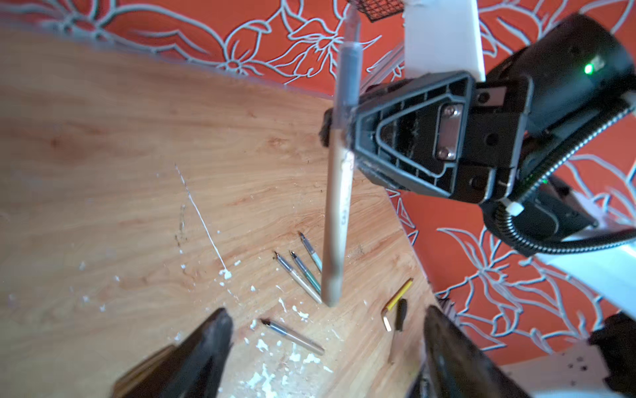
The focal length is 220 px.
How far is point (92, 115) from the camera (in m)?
0.295
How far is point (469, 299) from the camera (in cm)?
69.5
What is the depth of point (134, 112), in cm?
33.0
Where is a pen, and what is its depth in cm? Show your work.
Location: (296, 278)
Opposite edges: (276, 255), (321, 303)
Apparent span = sqrt((321 - 276)^2 + (303 - 255)^2) = 66 px
Physical span: about 11.7 cm
Depth = focal length * physical span / apparent span = 220 * 11.7 / 66 = 39.0 cm
